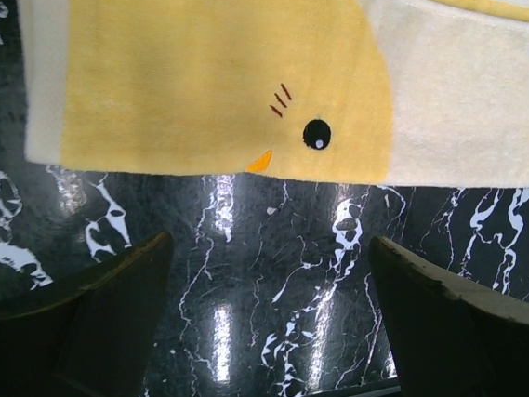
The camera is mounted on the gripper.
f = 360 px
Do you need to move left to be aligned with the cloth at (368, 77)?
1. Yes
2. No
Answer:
2
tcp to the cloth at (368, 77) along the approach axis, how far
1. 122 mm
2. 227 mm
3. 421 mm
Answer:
1
